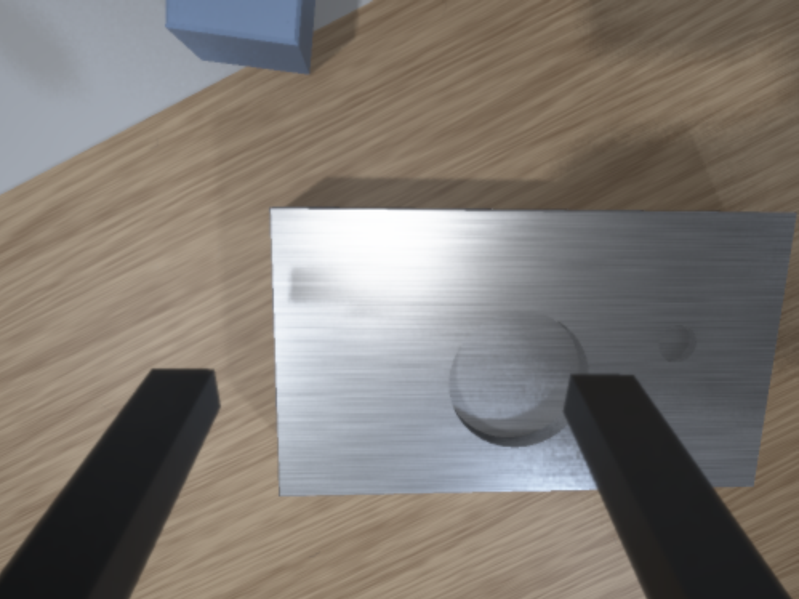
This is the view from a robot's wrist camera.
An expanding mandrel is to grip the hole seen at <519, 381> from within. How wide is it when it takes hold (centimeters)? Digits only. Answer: 4.3
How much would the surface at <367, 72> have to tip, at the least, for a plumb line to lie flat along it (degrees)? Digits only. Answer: 90
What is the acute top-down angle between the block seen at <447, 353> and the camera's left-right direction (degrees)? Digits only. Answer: 1
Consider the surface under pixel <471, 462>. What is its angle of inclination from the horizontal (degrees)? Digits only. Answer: 0
